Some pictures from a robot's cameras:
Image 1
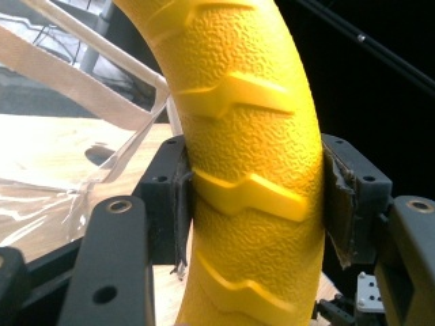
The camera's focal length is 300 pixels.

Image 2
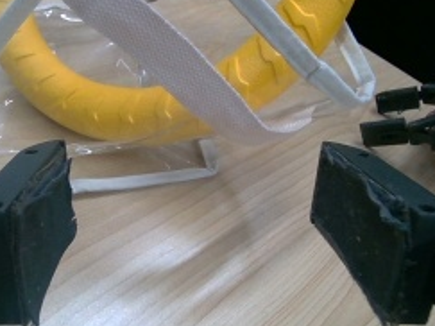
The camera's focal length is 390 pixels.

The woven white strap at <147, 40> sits 17 centimeters from the camera.
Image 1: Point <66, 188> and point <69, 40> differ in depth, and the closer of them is point <69, 40>.
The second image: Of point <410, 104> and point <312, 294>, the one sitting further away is point <410, 104>.
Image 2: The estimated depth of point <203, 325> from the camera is 22 centimeters.
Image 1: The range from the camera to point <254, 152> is 8 centimeters.
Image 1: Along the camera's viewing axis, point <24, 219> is 29 centimeters out.
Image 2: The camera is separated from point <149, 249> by 25 centimeters.
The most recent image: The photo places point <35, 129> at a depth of 28 centimeters.
